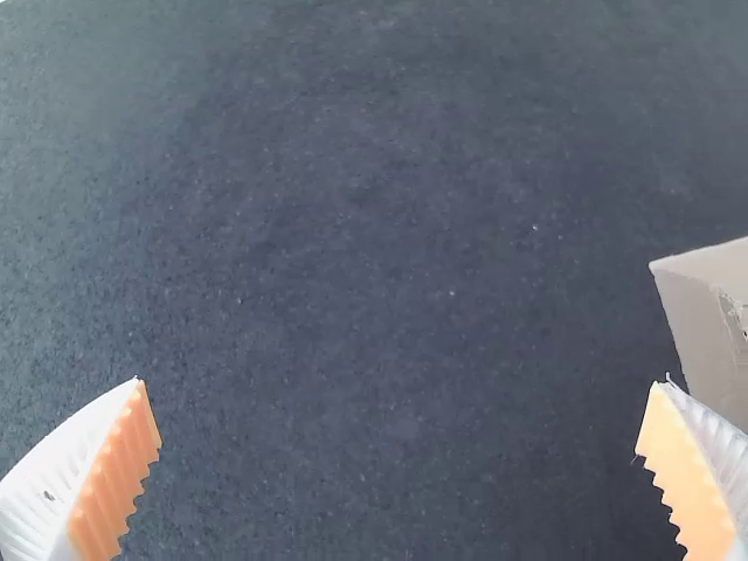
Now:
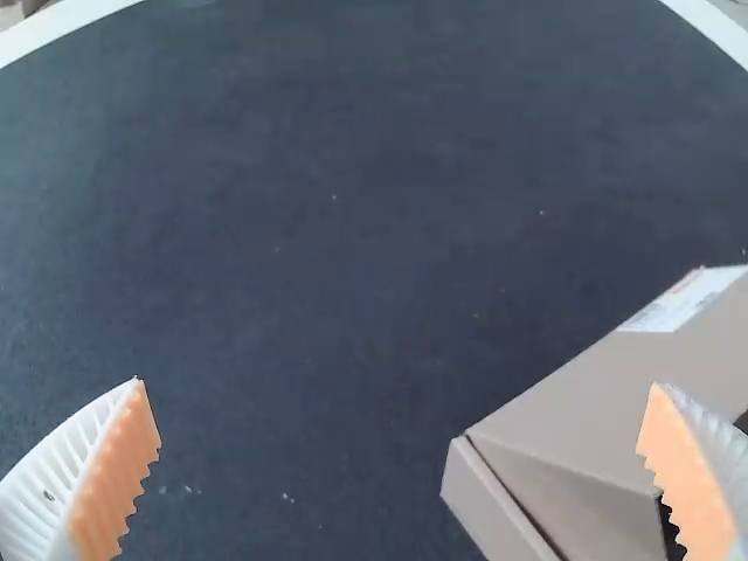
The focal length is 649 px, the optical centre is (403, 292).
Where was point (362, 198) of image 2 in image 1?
[572, 235]
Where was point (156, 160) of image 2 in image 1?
[273, 119]
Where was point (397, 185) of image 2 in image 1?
[617, 225]
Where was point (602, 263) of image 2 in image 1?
out of view
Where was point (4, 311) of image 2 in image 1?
[27, 311]
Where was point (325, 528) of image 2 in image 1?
out of view
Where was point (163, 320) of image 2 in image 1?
[271, 380]
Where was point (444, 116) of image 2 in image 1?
[666, 136]
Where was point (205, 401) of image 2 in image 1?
[330, 521]
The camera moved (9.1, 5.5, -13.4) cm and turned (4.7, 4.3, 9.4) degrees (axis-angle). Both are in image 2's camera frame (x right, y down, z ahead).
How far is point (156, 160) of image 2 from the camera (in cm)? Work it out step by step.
Same point in image 1: (273, 119)
Lens distortion: too large to triangulate
Estimated depth: about 50.4 cm
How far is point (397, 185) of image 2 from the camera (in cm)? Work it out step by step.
Same point in image 1: (617, 225)
Lens distortion: too large to triangulate
Estimated depth: about 48.4 cm
